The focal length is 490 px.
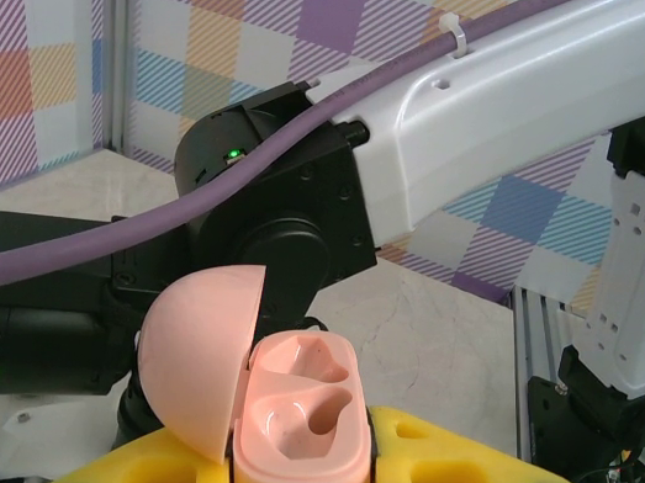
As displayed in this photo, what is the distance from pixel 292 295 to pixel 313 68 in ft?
2.050

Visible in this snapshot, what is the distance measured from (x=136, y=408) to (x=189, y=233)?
9.8cm

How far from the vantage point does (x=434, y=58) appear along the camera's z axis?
0.612ft

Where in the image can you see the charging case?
(296, 450)

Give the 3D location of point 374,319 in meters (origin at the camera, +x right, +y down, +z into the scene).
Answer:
(0.064, 0.098, 0.608)

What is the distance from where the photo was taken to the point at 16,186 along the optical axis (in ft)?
2.224

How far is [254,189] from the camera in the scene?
0.156m

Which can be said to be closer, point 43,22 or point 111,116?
point 43,22

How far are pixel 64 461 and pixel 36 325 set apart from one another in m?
0.096

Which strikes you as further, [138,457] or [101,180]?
[101,180]

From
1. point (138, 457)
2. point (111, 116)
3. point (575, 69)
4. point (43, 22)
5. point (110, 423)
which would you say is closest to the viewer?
point (138, 457)

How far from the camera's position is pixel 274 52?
737 mm

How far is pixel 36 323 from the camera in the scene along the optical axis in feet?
0.555

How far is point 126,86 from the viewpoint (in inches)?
32.37

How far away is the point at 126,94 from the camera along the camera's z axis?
32.61 inches

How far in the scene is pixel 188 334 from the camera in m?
0.078

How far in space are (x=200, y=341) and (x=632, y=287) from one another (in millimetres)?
347

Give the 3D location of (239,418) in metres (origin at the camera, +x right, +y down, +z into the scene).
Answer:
(-0.013, 0.028, 0.075)
